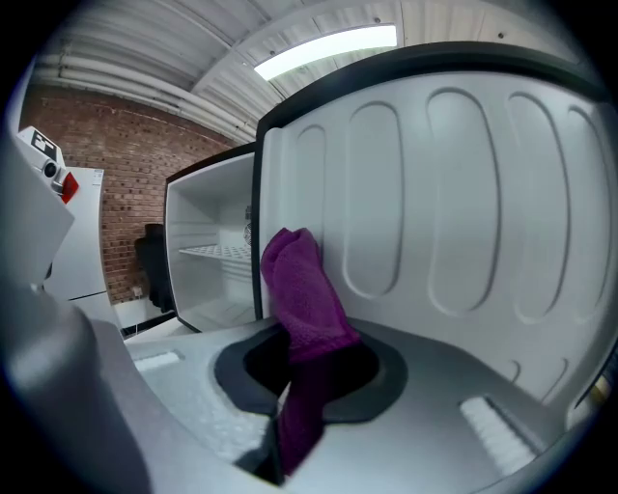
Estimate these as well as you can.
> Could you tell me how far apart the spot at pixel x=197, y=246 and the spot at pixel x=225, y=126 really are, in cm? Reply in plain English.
The distance is about 199.1 cm.
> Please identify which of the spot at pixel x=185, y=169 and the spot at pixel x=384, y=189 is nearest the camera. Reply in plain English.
Going with the spot at pixel x=384, y=189.
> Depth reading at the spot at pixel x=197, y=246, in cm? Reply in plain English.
About 40.8 cm.
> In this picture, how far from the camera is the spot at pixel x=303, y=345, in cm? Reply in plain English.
That's 7.3 cm.
